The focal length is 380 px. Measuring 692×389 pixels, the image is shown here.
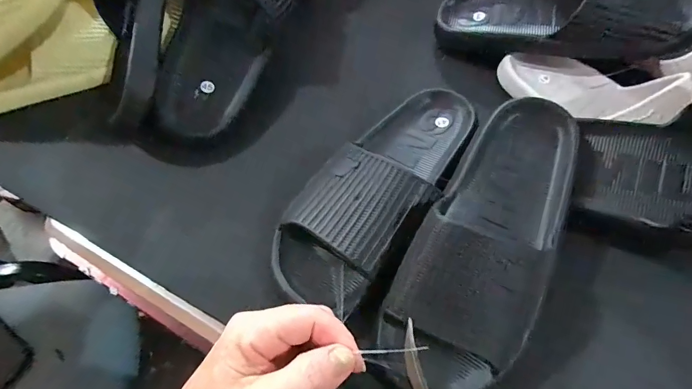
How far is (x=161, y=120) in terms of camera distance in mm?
363

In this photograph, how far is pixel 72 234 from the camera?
333 mm

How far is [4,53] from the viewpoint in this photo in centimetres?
36.0

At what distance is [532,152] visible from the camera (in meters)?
0.32

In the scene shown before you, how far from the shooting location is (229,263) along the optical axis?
404 mm

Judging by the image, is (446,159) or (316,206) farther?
(446,159)

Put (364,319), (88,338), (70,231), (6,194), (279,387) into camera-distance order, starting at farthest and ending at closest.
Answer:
(88,338)
(6,194)
(70,231)
(364,319)
(279,387)

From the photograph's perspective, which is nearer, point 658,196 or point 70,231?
point 658,196

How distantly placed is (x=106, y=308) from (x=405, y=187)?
0.61 m

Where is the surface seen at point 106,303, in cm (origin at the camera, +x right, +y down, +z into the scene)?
(-40.5, 18.5, 63.6)

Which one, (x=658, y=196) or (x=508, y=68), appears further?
(x=508, y=68)

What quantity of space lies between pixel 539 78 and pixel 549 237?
0.710 feet

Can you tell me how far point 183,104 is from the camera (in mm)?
376

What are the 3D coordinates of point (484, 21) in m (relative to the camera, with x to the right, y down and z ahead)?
(0.164, -0.205, 0.445)

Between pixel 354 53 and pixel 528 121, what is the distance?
357mm

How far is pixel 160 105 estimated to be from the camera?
0.36 m

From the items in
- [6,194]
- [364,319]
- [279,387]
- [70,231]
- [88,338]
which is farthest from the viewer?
[88,338]

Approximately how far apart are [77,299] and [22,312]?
0.574ft

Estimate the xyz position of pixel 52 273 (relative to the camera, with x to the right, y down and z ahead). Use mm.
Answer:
(-553, 149, 707)

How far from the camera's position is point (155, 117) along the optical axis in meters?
0.36

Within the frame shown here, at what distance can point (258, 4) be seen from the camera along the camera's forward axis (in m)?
0.38

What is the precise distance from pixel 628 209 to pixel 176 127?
15.93 inches

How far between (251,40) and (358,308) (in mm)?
292
